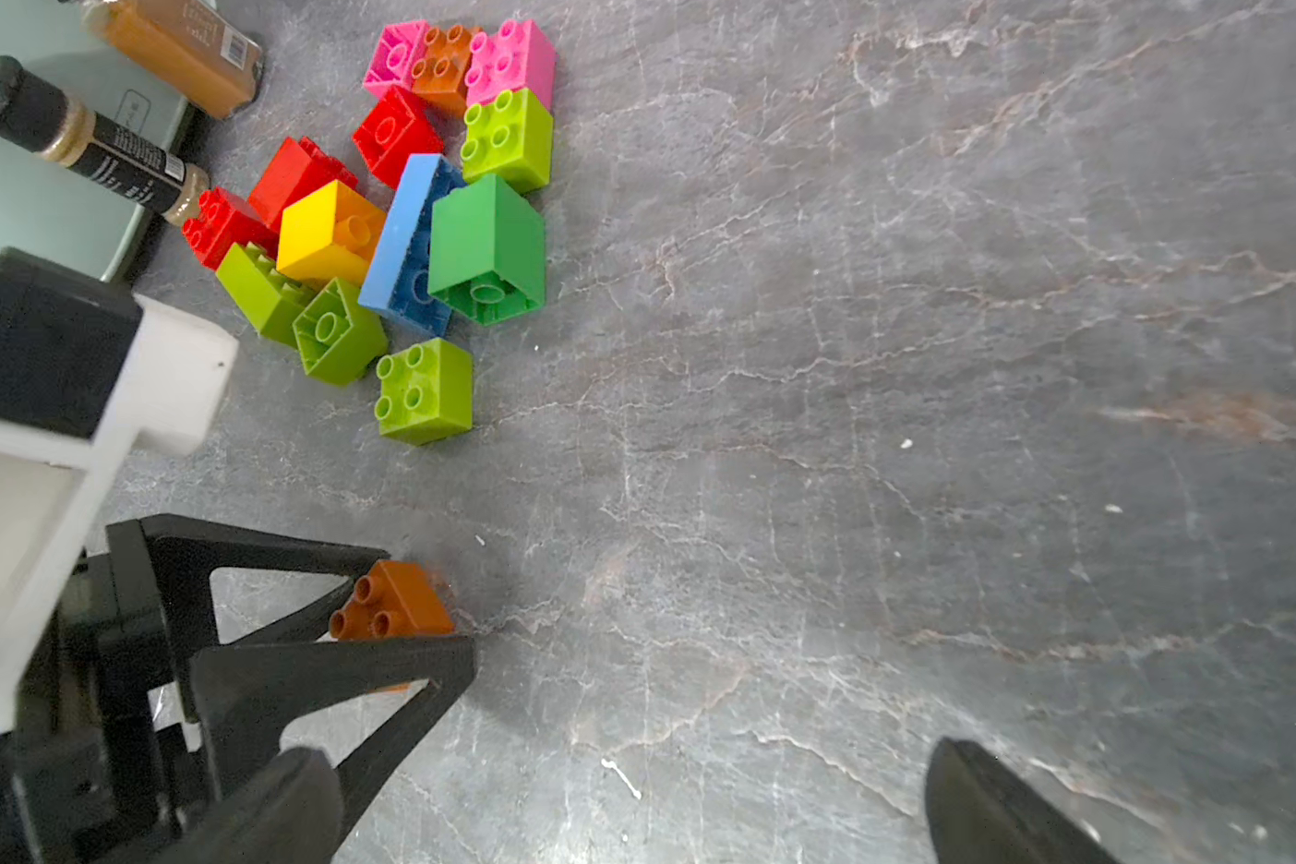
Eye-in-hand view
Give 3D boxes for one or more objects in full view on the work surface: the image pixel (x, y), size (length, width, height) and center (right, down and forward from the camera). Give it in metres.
1. green toy block: [426, 395], [0.033, 0.032, 0.024], [-0.089, -0.013, 0.246] m

